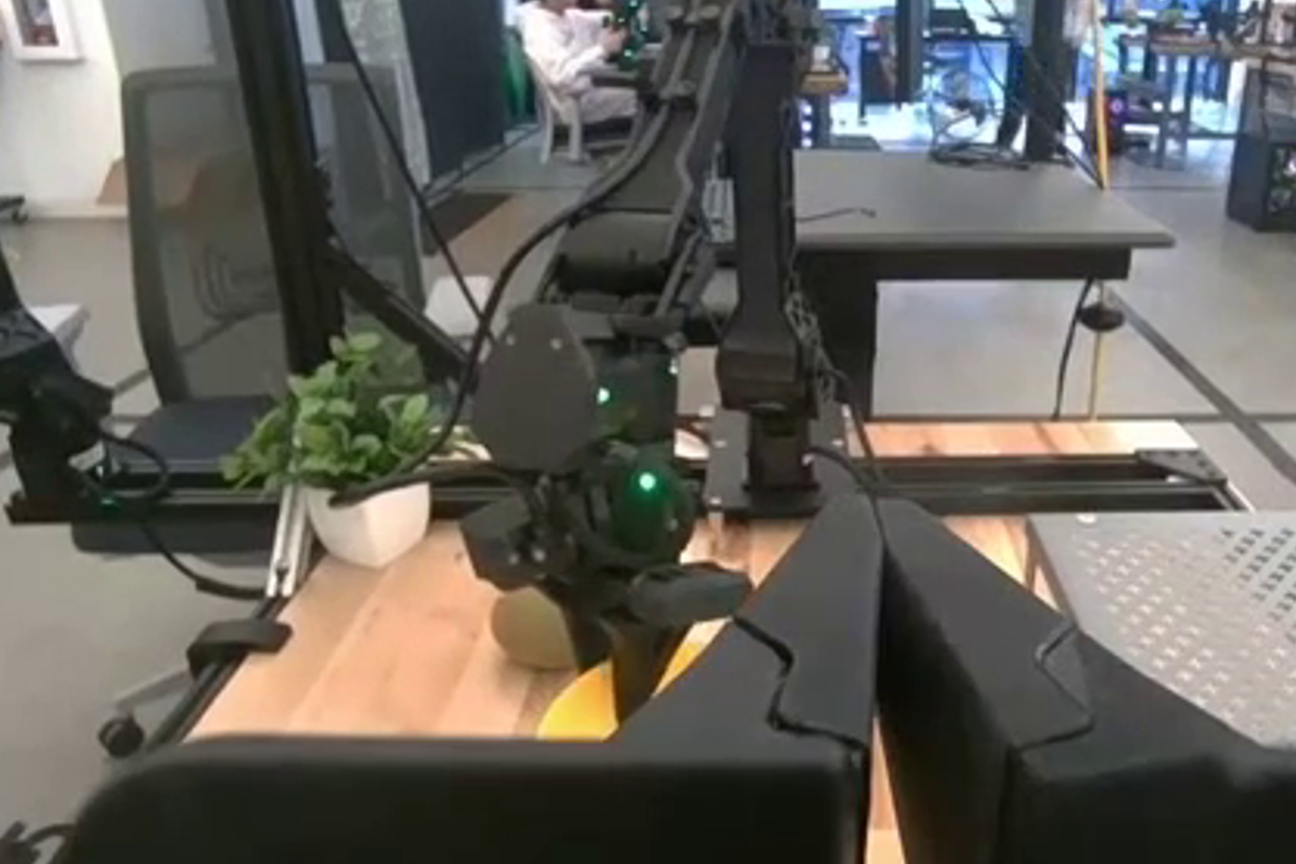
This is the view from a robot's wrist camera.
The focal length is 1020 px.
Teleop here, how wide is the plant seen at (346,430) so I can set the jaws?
Roughly 8.4 centimetres

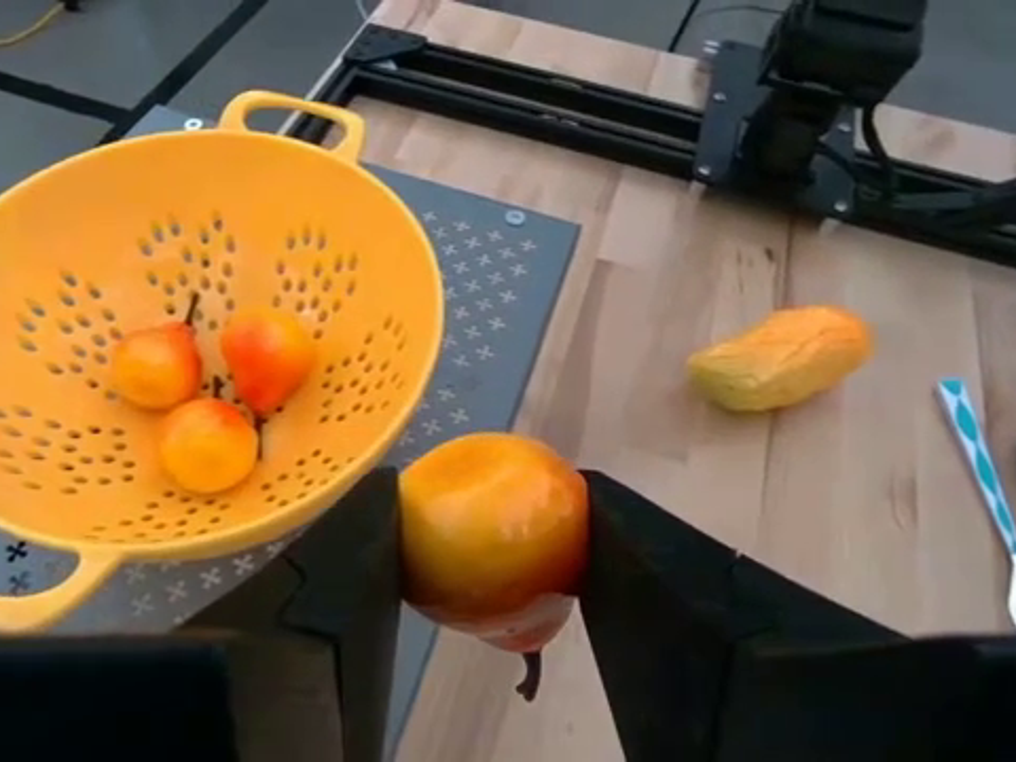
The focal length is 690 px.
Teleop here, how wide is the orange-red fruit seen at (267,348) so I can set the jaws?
Roughly 3.1 centimetres

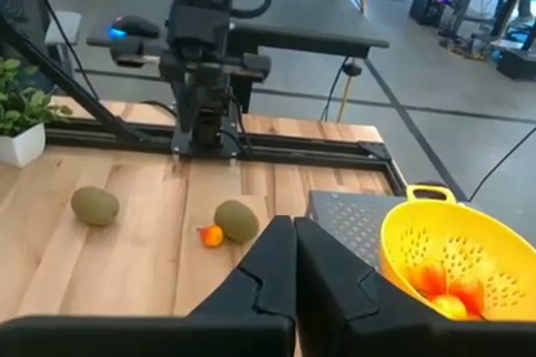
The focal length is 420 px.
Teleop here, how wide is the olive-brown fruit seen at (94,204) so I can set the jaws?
Roughly 6.9 centimetres

